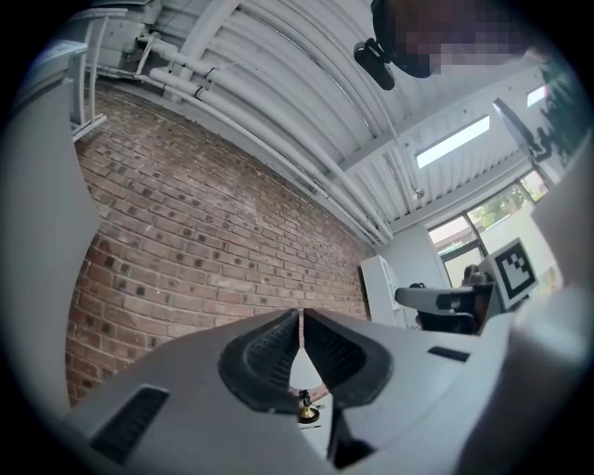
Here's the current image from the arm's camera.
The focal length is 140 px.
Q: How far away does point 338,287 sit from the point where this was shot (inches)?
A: 48.2
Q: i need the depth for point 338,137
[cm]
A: 134.2
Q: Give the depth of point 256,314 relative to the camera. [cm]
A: 63.2
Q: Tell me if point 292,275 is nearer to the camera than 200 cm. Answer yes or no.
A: yes
